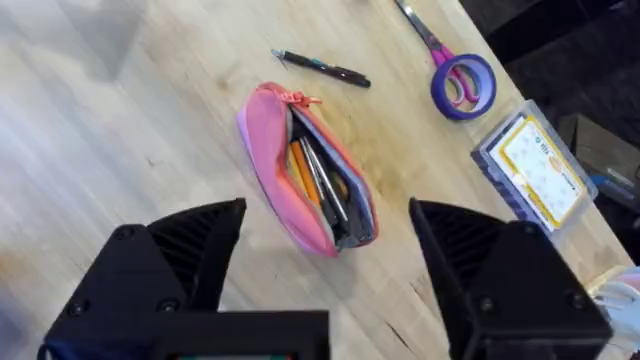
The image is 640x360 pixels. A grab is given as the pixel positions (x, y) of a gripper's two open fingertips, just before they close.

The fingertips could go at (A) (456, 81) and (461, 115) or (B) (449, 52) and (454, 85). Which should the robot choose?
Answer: B

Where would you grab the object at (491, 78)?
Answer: [[453, 90], [459, 129]]

